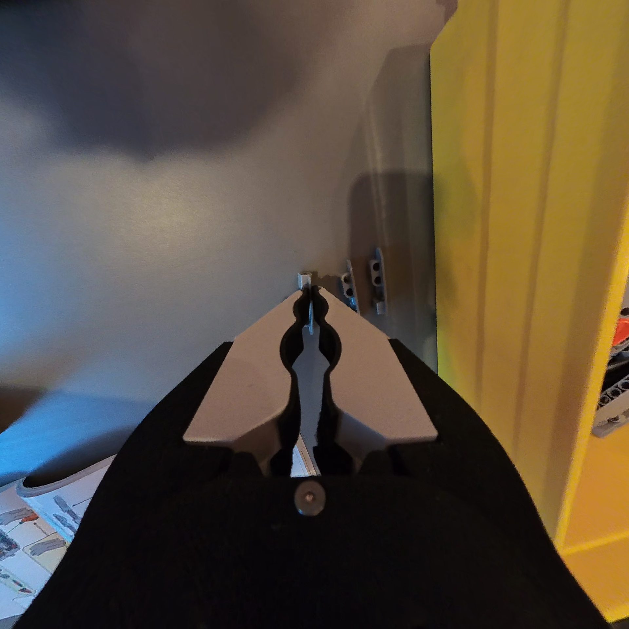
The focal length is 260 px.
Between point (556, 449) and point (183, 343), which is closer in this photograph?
point (556, 449)

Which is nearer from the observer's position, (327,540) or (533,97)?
(327,540)

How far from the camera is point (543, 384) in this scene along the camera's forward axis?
9.2cm

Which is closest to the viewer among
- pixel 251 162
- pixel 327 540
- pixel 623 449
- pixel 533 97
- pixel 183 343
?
pixel 327 540

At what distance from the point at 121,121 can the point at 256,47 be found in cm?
6.9

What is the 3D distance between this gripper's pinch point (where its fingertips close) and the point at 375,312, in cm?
4.6

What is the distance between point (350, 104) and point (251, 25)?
5.2 cm

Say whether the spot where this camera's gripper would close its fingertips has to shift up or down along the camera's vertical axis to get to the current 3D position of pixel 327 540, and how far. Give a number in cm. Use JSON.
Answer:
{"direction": "down", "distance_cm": 5.2}

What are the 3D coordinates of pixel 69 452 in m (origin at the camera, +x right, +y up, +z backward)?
(-0.162, -0.091, -0.174)

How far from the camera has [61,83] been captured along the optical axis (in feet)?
0.37

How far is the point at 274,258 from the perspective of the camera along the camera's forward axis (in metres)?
0.15

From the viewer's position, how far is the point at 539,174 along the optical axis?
0.257 feet

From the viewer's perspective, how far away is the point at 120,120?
119 mm

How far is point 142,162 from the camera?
0.413ft

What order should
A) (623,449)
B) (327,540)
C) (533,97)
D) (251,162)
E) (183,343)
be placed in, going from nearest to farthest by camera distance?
(327,540)
(533,97)
(251,162)
(183,343)
(623,449)

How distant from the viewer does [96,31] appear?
108 mm

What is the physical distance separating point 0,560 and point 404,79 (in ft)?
1.30

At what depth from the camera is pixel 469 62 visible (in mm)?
99

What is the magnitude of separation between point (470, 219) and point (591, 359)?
2.80 inches

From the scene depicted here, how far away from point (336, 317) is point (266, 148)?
3.65 inches

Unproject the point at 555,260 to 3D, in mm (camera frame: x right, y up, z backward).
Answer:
(71, 16, -78)

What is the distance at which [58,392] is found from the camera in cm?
15.9

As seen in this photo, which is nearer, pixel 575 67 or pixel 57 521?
pixel 575 67

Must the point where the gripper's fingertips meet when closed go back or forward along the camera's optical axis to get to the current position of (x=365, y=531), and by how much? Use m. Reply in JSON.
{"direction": "back", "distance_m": 0.107}

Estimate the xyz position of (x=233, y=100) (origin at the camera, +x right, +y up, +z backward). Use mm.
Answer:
(-38, 99, -123)

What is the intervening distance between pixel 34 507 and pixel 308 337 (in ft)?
0.65

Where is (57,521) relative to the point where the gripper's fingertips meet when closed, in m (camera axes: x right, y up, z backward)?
(-0.162, -0.145, -0.014)
